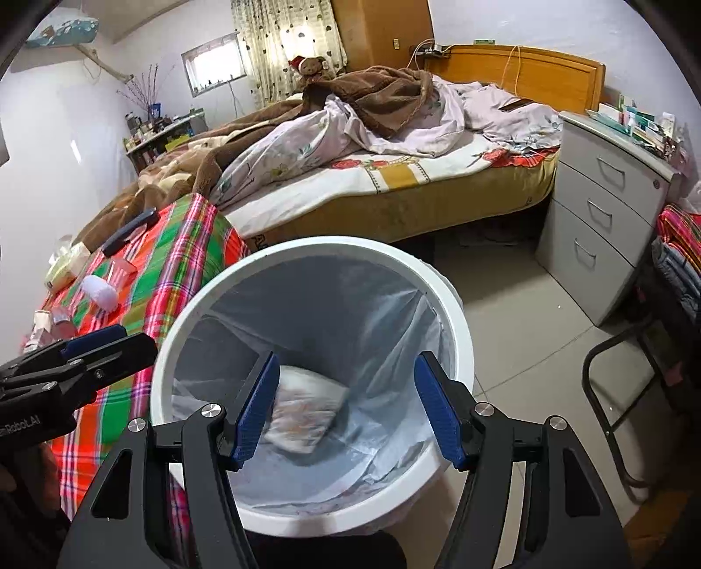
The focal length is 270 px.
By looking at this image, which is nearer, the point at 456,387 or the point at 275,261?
the point at 456,387

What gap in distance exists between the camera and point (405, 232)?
67.0 cm

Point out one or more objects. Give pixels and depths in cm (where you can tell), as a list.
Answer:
- bin (455, 315): 16.6 cm
- cup (302, 415)

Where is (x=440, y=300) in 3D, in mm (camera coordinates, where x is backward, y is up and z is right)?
(-178, -7, 66)

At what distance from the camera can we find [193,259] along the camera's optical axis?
33.3 centimetres

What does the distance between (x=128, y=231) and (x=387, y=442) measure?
55.3 cm

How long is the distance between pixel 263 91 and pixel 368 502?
2.775 meters

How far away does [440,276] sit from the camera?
0.194 metres

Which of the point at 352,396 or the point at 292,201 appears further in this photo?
the point at 292,201

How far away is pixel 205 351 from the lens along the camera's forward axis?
0.747ft

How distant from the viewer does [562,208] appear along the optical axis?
61.9cm

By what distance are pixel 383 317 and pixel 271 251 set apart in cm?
12.3

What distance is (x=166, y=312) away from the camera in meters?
0.241

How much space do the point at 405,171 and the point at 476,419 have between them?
2.149ft

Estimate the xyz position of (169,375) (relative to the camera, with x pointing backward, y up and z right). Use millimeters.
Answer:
(-180, -70, -143)

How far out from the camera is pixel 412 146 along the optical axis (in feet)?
2.278

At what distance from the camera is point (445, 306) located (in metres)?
0.172

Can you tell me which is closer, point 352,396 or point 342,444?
point 342,444
